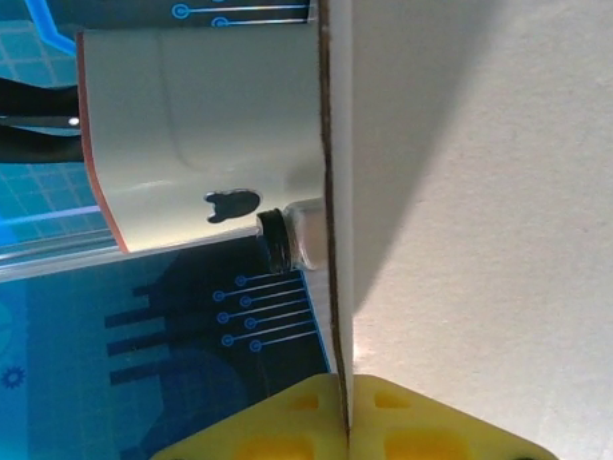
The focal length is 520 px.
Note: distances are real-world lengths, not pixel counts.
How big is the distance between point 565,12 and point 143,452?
779 mm

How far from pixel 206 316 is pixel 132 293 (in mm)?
119

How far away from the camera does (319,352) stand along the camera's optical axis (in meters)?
0.814

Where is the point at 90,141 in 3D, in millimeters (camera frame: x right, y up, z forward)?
(-128, 53, 318)

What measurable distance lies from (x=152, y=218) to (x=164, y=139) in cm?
6.2

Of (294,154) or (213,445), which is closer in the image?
(213,445)

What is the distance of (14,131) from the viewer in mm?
352

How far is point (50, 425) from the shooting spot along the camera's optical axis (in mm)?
732

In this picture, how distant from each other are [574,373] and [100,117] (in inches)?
11.80

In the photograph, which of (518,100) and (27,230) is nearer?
(518,100)

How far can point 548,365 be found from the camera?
101 millimetres

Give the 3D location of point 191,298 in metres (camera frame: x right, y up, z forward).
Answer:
(-0.178, -0.107, 0.835)

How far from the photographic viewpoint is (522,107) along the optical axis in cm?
7.2

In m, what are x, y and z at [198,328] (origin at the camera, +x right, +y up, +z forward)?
(-0.163, -0.149, 0.814)

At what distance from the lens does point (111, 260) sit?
84.5 cm

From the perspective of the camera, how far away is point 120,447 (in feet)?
2.383

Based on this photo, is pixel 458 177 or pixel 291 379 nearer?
pixel 458 177

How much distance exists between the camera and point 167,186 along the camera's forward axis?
0.338 metres

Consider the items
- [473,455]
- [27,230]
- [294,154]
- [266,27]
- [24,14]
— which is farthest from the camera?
[27,230]

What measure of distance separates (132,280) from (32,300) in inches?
5.67

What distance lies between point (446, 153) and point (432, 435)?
0.129ft

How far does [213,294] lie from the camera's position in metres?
0.842

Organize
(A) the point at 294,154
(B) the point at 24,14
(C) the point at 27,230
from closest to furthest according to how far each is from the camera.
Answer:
1. (A) the point at 294,154
2. (B) the point at 24,14
3. (C) the point at 27,230
